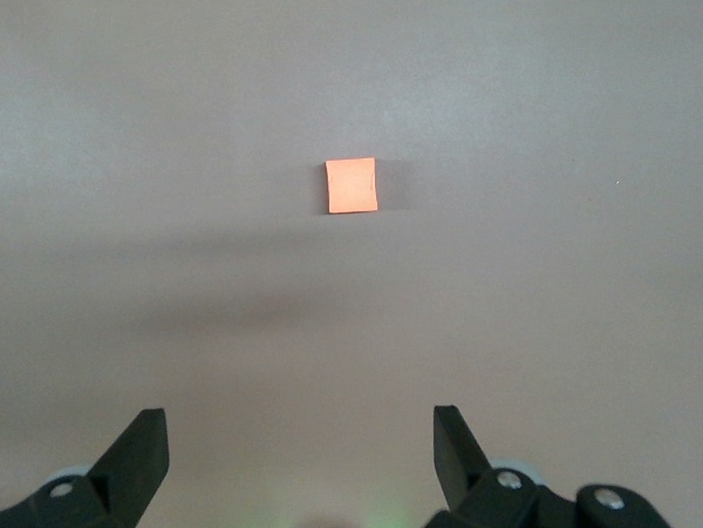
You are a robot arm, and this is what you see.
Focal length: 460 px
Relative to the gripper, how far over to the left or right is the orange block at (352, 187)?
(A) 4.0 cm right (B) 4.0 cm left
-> A
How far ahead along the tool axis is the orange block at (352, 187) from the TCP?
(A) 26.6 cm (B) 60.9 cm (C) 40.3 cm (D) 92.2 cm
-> C
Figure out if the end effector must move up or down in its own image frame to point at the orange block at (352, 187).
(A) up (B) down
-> A
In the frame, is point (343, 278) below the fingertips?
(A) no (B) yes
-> A
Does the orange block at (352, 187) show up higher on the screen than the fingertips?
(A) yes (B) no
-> A
